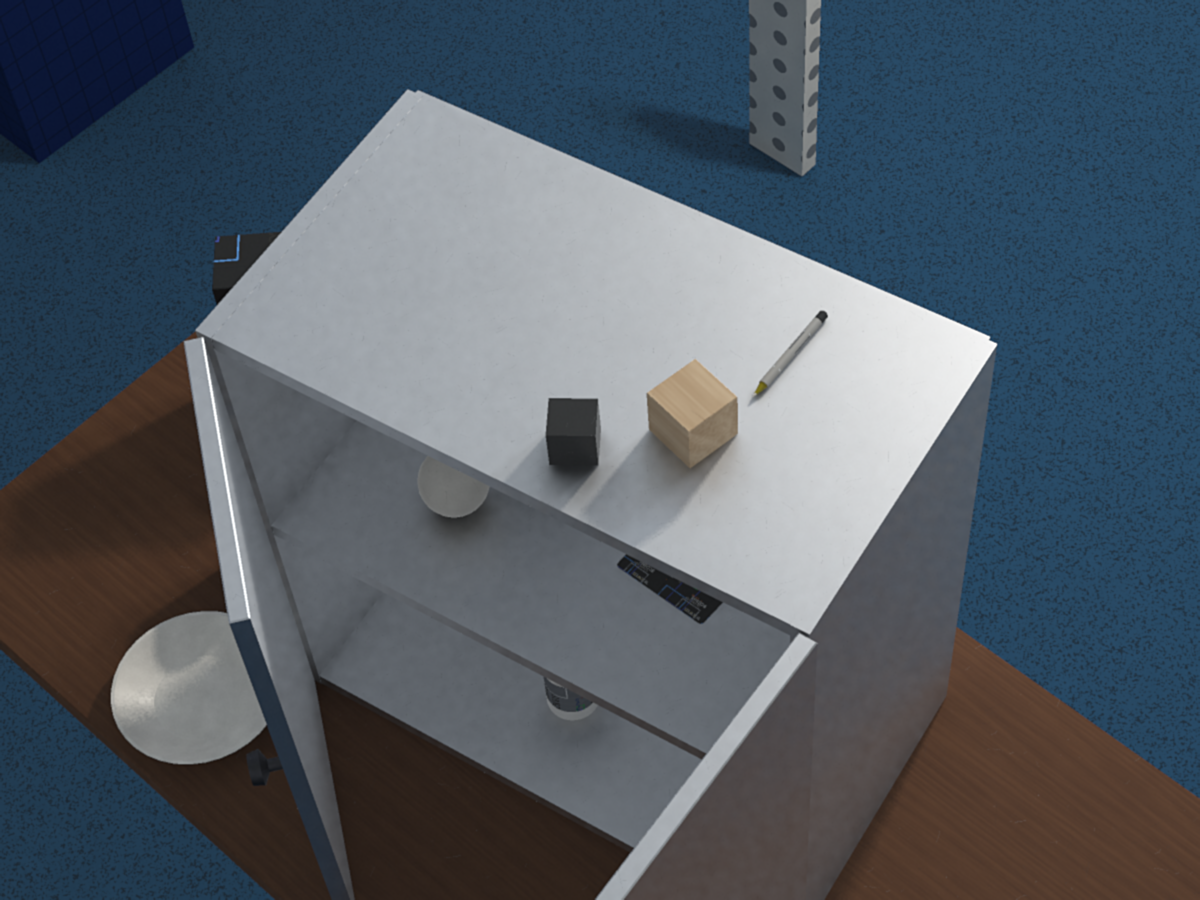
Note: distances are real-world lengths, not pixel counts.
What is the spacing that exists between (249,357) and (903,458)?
0.461 meters

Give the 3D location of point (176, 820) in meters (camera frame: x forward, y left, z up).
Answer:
(2.978, 0.552, -0.483)

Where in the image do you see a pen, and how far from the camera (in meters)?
(791, 351), 1.571 meters

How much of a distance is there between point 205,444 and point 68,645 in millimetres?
575

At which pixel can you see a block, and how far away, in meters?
(573, 431), 1.509 meters

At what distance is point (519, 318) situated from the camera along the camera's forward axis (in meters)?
1.609

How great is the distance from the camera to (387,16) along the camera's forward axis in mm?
3799

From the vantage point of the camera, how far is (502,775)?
1950 mm

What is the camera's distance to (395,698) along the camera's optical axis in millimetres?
1998

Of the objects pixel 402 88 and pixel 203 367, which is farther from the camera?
pixel 402 88

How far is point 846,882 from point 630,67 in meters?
2.061

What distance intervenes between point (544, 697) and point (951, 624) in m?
0.365

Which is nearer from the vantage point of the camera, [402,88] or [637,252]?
[637,252]

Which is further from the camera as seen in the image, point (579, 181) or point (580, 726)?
point (580, 726)

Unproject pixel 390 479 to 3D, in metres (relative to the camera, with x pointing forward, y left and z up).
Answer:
(1.834, 0.168, -0.024)

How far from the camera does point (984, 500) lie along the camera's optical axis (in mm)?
3191

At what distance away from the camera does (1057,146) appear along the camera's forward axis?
3.555m

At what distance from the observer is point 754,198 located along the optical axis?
11.578ft

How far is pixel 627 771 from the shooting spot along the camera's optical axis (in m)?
1.945
